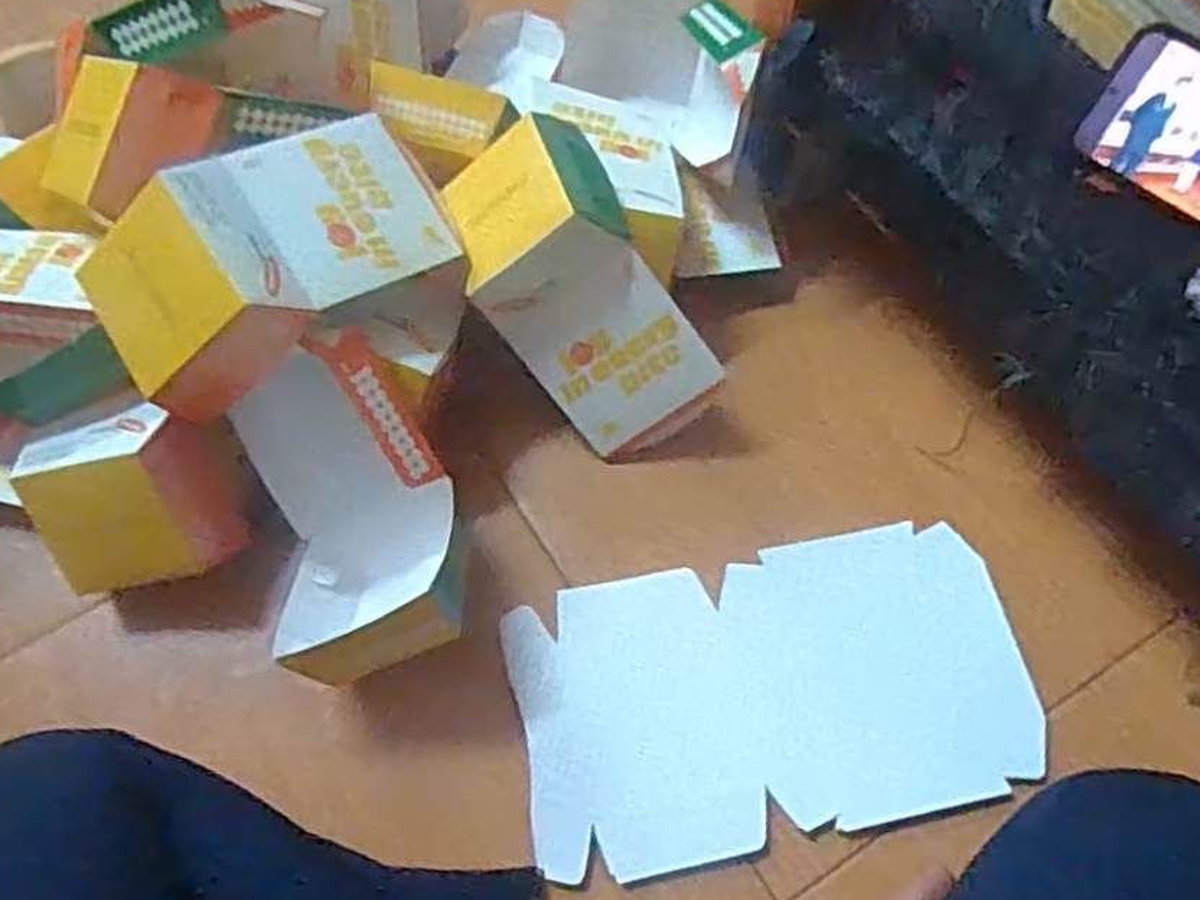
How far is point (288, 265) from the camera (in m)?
0.529
